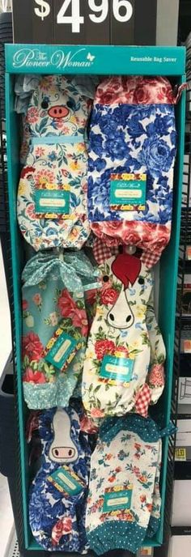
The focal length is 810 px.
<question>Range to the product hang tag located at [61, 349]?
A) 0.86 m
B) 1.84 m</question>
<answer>B)</answer>
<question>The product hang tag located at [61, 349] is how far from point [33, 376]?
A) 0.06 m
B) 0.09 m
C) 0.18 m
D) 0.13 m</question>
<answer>B)</answer>
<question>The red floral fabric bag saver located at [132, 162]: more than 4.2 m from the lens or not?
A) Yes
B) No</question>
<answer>B)</answer>
